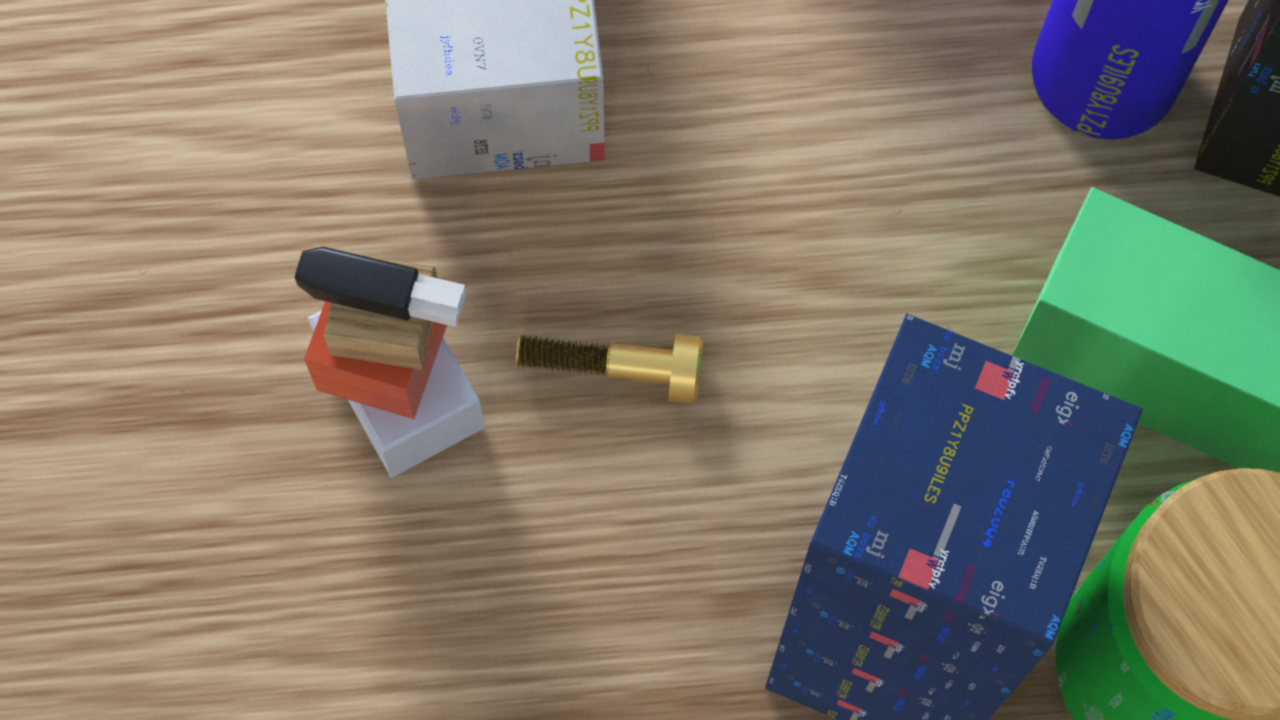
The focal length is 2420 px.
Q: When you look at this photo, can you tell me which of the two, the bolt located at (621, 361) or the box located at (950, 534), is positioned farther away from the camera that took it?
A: The bolt.
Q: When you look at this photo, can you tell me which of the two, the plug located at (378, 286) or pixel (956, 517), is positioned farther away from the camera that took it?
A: The plug located at (378, 286).
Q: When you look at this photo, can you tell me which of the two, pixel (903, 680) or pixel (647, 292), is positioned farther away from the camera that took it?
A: Pixel (647, 292).
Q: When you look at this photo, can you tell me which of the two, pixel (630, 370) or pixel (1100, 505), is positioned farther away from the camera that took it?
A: Pixel (630, 370).
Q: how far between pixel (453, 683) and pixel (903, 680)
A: 169 millimetres.
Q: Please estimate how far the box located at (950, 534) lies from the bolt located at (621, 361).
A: 231 millimetres.
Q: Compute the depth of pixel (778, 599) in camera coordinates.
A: 809 millimetres.
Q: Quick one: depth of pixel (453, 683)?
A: 799 millimetres.
